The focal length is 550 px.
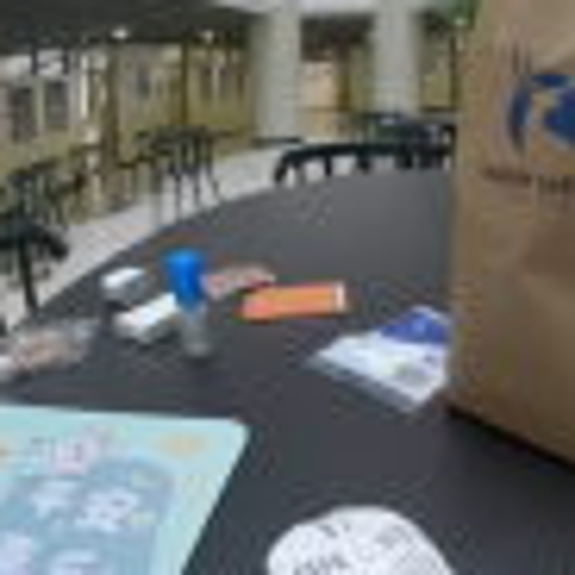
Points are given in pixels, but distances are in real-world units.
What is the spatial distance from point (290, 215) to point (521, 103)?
0.67 m

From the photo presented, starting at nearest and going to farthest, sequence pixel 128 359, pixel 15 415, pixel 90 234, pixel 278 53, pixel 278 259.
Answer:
pixel 15 415
pixel 128 359
pixel 278 259
pixel 90 234
pixel 278 53

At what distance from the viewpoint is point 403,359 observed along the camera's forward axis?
0.39m

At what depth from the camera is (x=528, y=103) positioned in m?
0.23

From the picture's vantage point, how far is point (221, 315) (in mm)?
527

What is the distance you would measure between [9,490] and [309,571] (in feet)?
0.74

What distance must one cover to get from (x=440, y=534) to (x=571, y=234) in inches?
6.14

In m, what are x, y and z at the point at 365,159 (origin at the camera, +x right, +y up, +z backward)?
(0.239, 0.434, -1.797)

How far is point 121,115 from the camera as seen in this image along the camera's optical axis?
21.249ft

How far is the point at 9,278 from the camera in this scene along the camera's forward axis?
4141 millimetres

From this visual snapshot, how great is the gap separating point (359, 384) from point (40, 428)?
243mm

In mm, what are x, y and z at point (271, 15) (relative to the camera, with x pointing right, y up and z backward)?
(-489, 4049, -7362)

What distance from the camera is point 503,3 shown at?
0.24 meters

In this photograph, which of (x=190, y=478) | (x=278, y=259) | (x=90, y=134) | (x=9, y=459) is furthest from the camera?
(x=90, y=134)

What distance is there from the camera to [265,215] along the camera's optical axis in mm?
920

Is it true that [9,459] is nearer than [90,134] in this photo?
Yes

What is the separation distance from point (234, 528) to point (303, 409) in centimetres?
11.0

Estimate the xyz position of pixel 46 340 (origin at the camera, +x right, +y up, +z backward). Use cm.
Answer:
(-24.1, -3.7, -50.2)

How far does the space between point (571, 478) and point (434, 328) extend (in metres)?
0.20

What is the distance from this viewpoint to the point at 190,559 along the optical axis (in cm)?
23.8

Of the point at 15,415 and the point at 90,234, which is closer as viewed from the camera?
the point at 15,415

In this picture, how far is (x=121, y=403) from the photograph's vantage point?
39.1 cm

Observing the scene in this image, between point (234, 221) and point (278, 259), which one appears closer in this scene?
point (278, 259)
